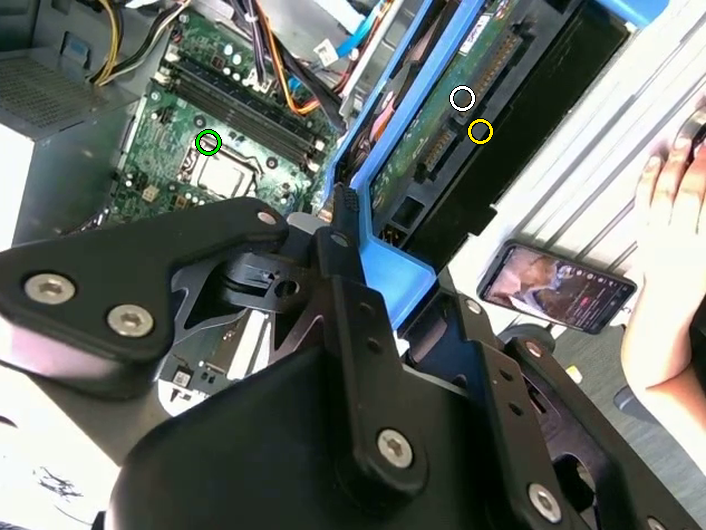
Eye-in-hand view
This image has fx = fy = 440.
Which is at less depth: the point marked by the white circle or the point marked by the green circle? the point marked by the white circle
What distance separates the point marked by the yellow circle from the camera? 11.6cm
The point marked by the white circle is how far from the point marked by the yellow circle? 1.0cm
